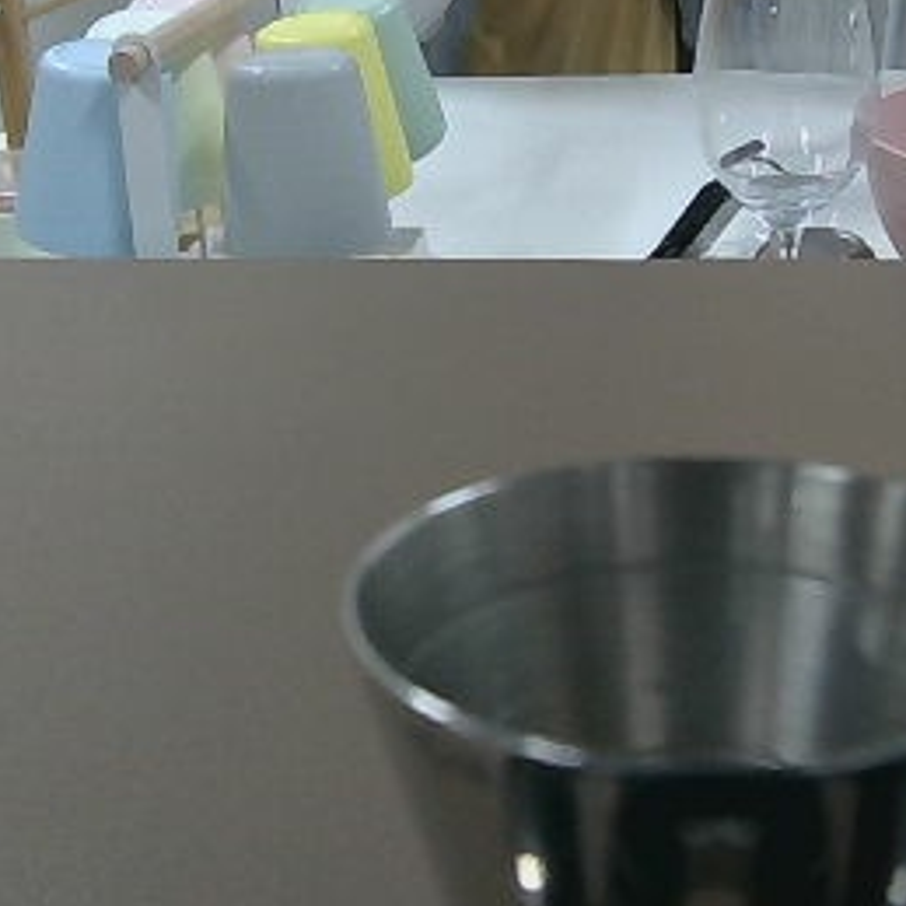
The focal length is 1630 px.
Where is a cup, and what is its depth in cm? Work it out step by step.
Location: (309, 194)
Endpoints: (225, 152), (379, 152)
Span in pixels = 379 - 225 = 154 px
Real span ≈ 6.5 cm
Depth = focal length * real span / span in pixels = 1630 * 6.5 / 154 = 68.8 cm
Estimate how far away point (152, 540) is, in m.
0.43
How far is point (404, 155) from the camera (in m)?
0.79
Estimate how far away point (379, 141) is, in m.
0.76
